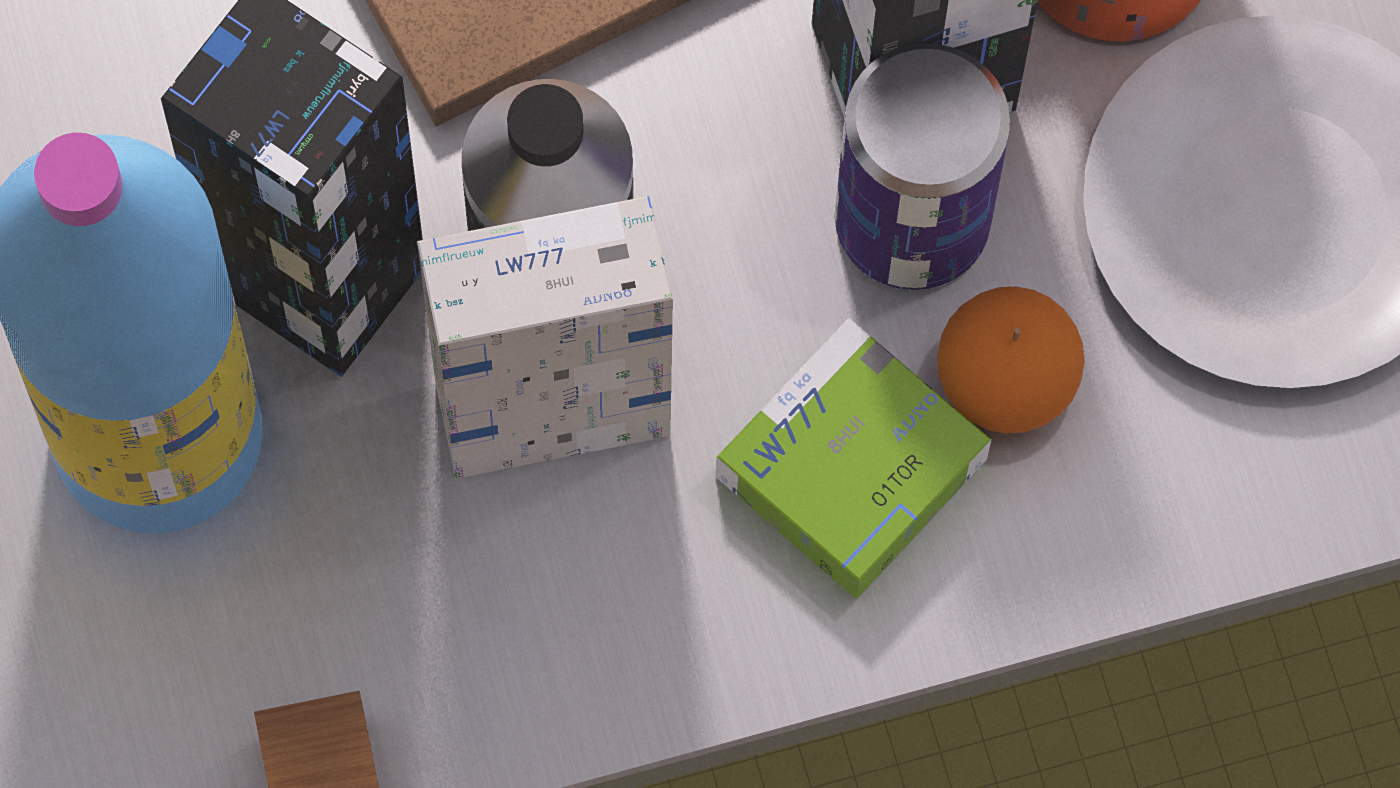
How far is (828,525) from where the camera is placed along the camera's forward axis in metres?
2.04

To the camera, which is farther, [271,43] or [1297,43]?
[1297,43]

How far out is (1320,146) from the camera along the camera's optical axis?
2120mm

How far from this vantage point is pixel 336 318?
202.2 cm

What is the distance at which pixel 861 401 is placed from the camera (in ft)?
6.75

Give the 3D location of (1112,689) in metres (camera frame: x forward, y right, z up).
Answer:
(2.934, 0.242, -0.173)

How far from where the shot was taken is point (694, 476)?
2076 millimetres

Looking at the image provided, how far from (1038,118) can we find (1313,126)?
11.7 centimetres

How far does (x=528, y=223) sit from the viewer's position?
6.302ft

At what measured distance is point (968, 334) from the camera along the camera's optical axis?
2043mm

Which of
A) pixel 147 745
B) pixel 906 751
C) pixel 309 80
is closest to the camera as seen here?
pixel 309 80

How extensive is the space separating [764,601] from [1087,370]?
16.9cm

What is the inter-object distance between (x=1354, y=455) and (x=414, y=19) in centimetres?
43.6

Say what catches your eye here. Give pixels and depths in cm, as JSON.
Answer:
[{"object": "bottle", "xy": [127, 331], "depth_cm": 183.8}, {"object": "box", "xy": [302, 175], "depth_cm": 188.1}]

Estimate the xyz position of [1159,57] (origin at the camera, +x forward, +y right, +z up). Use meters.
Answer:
(2.117, 0.195, 0.142)

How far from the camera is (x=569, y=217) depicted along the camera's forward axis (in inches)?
75.67

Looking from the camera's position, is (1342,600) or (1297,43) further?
(1342,600)

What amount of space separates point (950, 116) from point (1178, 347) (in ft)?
0.52
